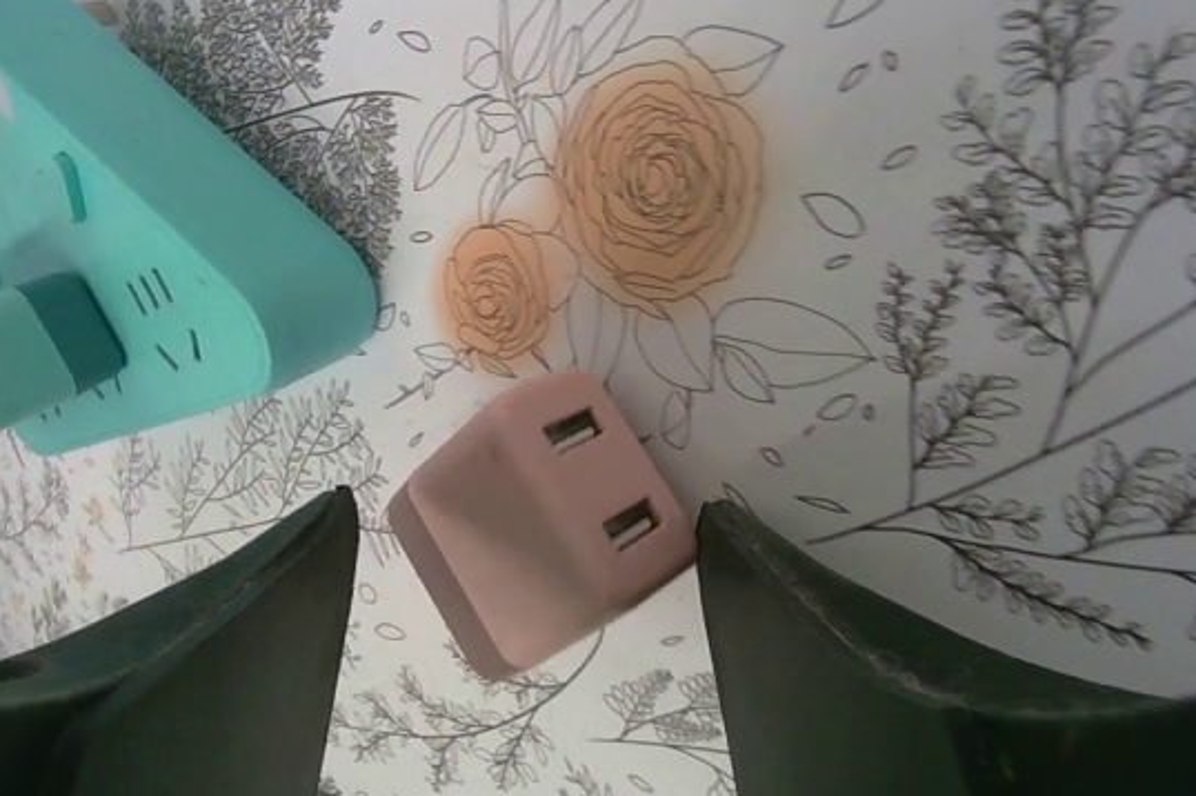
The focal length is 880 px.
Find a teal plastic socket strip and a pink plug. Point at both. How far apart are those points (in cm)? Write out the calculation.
Teal plastic socket strip: pixel (154, 285), depth ≈ 18.5 cm
Pink plug: pixel (539, 525), depth ≈ 14.1 cm
Gap across the image ≈ 9.3 cm
Depth gap = 18.5 - 14.1 = 4.4 cm
Straight-line distance = sqrt(gap across the image^2 + depth gap^2) = sqrt(9.3^2 + 4.4^2) = 10.3 cm
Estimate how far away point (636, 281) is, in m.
0.149
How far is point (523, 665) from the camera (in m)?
0.152
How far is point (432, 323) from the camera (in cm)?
18.3
